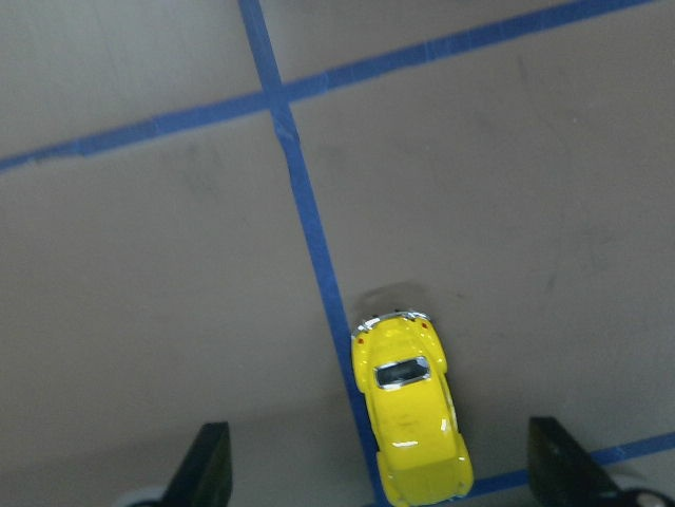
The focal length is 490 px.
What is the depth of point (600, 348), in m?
0.241
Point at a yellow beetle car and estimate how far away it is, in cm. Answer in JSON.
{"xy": [399, 364], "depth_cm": 21.6}
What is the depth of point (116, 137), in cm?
22.1
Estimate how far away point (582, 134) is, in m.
0.222
